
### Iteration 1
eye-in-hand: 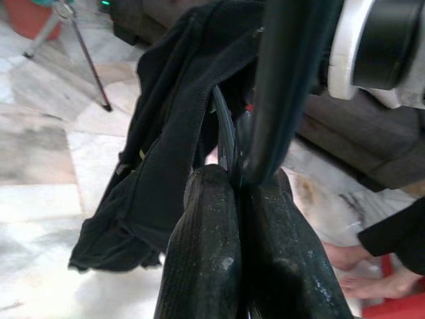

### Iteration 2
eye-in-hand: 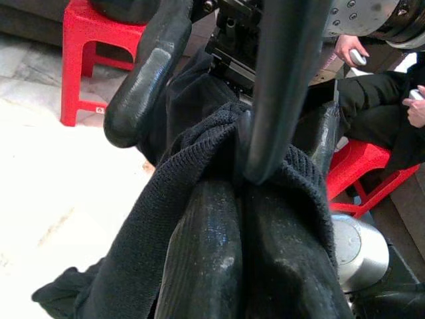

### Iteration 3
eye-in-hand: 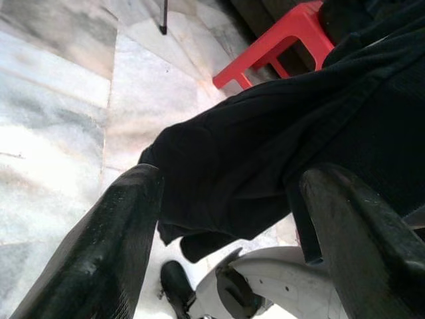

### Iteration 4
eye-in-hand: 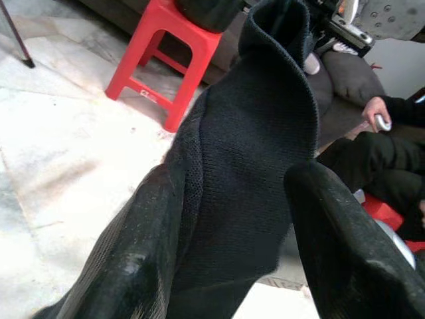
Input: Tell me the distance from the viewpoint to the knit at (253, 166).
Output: Roughly 11.0cm
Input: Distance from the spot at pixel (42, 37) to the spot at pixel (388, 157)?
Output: Roughly 142.0cm
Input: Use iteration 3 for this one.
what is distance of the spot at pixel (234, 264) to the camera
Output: Roughly 41.9cm
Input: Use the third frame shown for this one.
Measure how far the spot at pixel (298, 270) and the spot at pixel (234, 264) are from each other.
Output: Roughly 13.5cm
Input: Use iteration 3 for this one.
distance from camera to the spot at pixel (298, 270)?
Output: Roughly 30.7cm
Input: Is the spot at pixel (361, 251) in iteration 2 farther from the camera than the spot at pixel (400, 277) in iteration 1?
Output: Nope
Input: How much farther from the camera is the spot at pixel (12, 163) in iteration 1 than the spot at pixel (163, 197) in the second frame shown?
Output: 76.0cm
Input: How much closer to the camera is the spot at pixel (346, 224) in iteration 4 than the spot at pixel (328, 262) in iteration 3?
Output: 2.0cm
